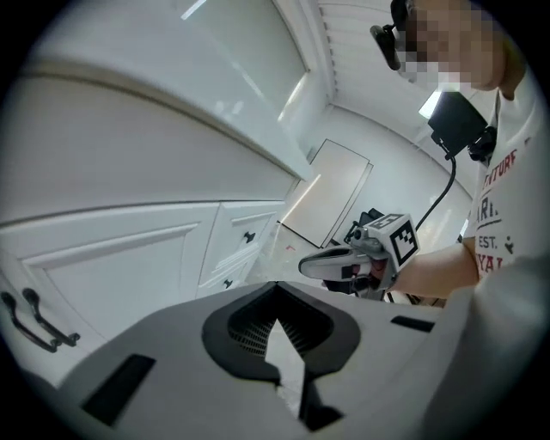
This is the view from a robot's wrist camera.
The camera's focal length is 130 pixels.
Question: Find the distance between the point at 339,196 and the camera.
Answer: 7.0 ft

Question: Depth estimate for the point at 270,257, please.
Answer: 4.3 ft

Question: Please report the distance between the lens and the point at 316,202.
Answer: 7.4 ft

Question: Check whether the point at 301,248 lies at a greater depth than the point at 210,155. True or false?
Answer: True

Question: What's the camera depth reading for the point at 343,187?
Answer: 7.0 ft

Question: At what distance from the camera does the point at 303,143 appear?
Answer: 8.4 ft

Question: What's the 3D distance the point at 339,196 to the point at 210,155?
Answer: 7.7 ft

